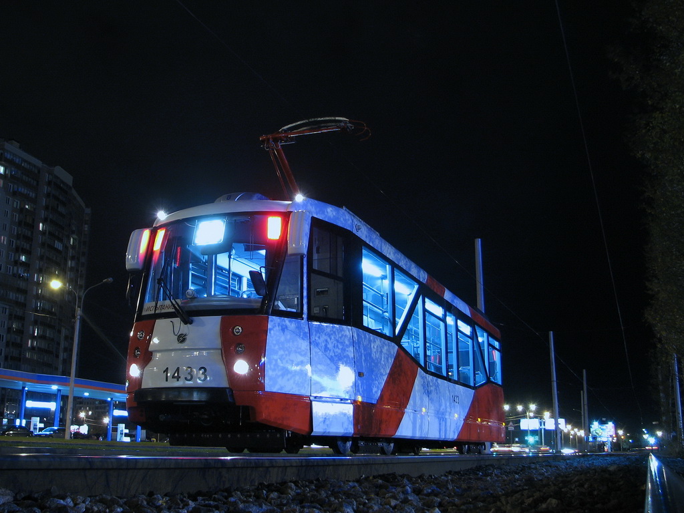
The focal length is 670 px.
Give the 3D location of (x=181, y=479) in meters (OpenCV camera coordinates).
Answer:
(-1.08, 1.51, 4.51)

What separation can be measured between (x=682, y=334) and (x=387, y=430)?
20.3 meters

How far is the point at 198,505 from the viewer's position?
401cm

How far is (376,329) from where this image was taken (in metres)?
9.58

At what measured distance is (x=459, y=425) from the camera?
13.1 metres

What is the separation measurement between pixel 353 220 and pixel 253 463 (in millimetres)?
4817

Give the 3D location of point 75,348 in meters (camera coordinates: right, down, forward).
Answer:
(-10.58, 3.64, 26.50)

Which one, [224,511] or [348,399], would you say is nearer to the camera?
[224,511]

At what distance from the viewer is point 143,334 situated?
8125 mm

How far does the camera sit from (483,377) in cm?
1535

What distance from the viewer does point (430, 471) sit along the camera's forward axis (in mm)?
8875

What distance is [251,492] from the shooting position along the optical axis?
4848 mm

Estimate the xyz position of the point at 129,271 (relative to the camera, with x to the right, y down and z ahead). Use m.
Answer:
(-2.78, 0.20, 8.74)

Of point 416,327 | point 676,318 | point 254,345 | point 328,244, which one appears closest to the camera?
point 254,345

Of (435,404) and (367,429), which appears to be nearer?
(367,429)

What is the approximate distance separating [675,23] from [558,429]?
2586 cm

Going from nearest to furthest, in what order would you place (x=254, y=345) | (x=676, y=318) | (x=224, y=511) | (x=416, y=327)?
(x=224, y=511)
(x=254, y=345)
(x=416, y=327)
(x=676, y=318)

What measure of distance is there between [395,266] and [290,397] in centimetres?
371

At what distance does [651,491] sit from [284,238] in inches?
189

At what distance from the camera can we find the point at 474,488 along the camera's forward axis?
291 inches

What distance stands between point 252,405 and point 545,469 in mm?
7919

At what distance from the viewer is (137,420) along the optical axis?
26.2 feet

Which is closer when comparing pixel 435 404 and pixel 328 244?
pixel 328 244
